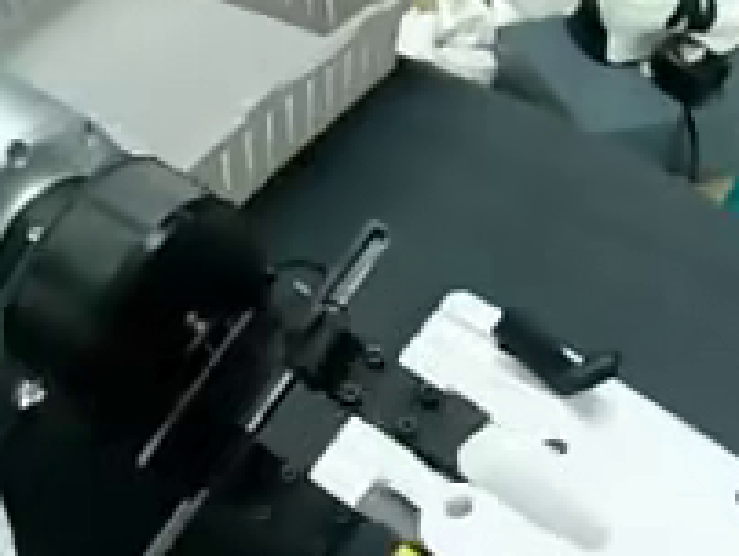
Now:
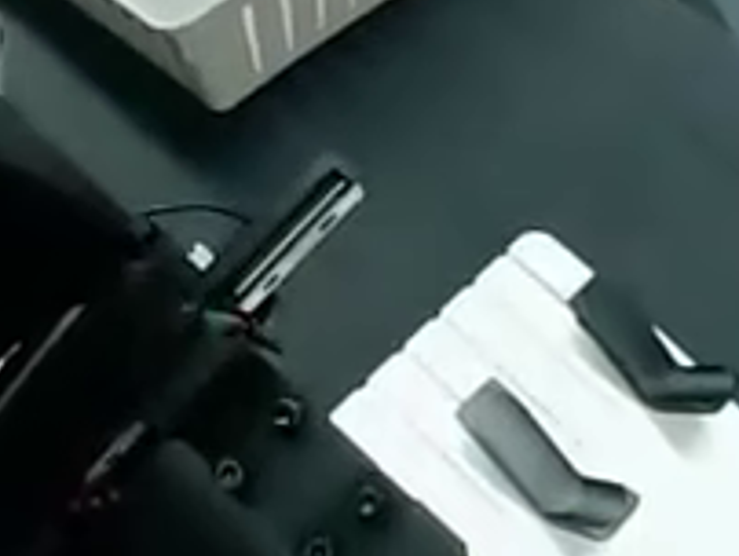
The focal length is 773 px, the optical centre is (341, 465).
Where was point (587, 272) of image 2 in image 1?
[498, 312]
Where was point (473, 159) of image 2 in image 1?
[401, 247]
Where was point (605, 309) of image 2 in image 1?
[518, 335]
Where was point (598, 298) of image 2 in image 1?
[511, 329]
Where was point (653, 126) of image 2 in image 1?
[526, 204]
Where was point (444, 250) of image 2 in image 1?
[392, 314]
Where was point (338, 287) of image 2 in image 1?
hidden
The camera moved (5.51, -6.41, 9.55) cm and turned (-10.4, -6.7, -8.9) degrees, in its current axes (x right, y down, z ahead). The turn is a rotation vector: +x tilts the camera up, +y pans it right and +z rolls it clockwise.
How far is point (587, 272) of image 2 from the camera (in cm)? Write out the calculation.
Same point in image 1: (498, 312)
Lens distortion: too large to triangulate
Depth ≈ 29.5 cm
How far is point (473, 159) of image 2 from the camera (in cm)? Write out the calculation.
Same point in image 1: (401, 247)
Lens distortion: too large to triangulate
Depth ≈ 32.3 cm
